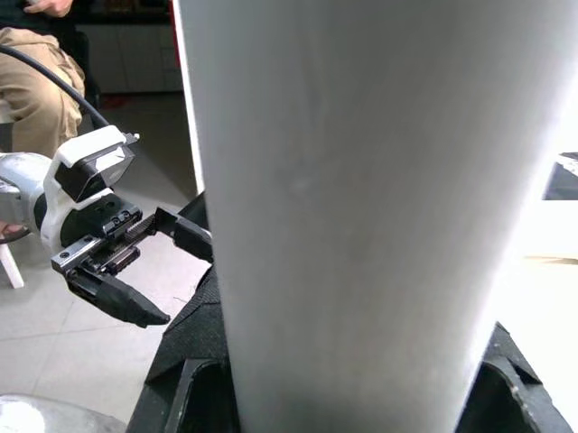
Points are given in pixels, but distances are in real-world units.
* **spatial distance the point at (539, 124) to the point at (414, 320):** 41 mm
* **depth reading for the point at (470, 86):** 58 mm
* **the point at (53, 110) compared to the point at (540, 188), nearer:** the point at (540, 188)
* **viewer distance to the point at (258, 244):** 72 mm
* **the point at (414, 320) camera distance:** 69 mm
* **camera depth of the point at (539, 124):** 61 mm
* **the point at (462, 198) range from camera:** 62 mm
